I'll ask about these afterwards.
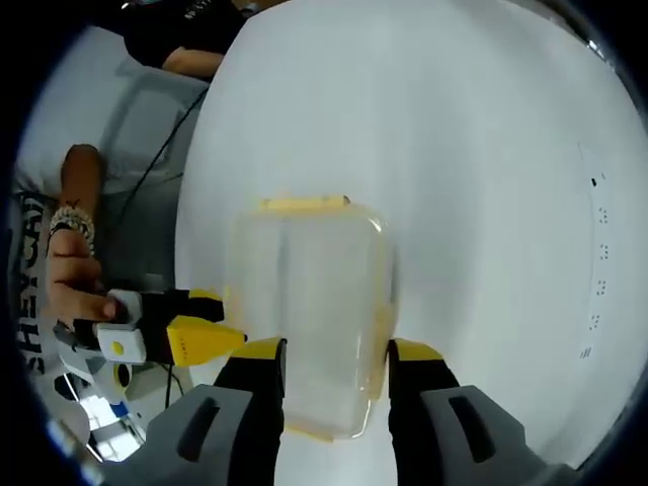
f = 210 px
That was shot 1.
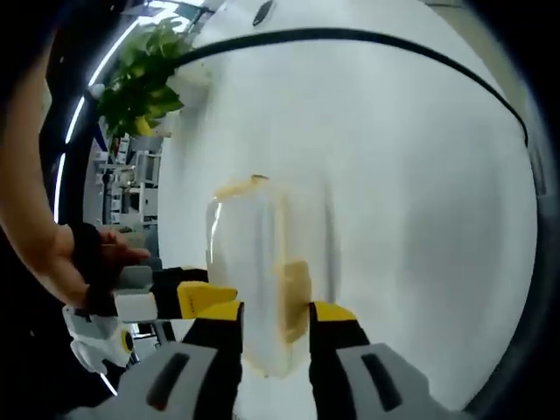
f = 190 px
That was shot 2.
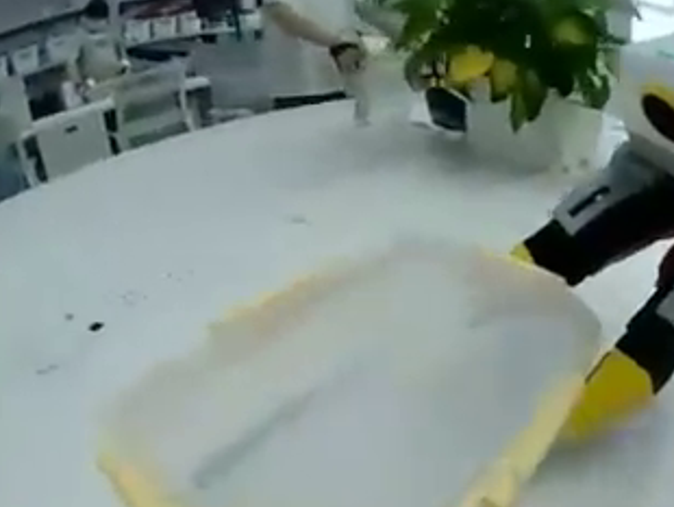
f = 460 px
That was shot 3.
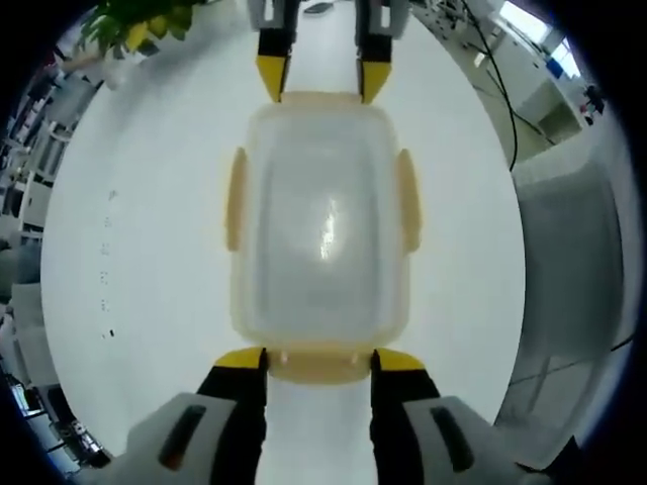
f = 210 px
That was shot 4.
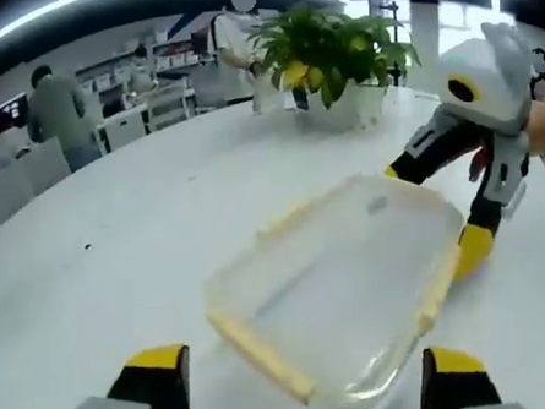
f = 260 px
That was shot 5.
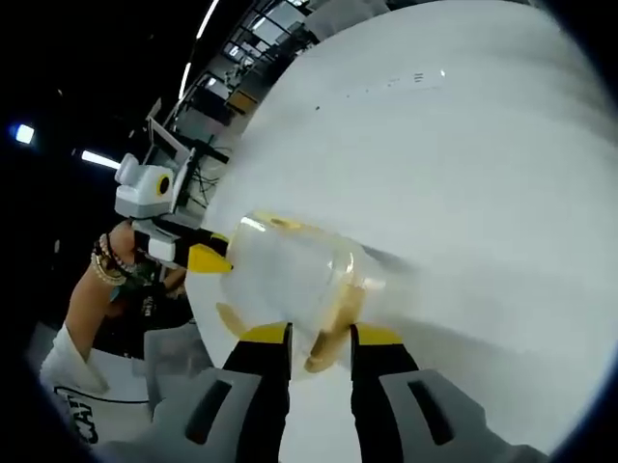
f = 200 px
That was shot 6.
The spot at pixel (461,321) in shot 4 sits 7.2 inches from the camera.
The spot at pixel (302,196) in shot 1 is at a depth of 8.0 inches.
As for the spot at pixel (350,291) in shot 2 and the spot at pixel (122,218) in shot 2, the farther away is the spot at pixel (122,218) in shot 2.
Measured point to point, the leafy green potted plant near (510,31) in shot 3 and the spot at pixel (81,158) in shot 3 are 107.0 inches apart.
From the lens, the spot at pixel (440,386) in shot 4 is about 6.8 inches away.
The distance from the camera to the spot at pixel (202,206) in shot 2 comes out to 14.7 inches.
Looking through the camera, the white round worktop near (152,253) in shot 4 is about 7.7 inches away.
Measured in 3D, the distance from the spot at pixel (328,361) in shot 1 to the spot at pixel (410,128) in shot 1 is 9.3 inches.
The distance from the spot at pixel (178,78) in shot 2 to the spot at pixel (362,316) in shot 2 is 21.8 inches.
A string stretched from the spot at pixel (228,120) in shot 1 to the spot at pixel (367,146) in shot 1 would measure 8.4 inches.
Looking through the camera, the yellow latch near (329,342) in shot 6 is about 4.3 inches away.
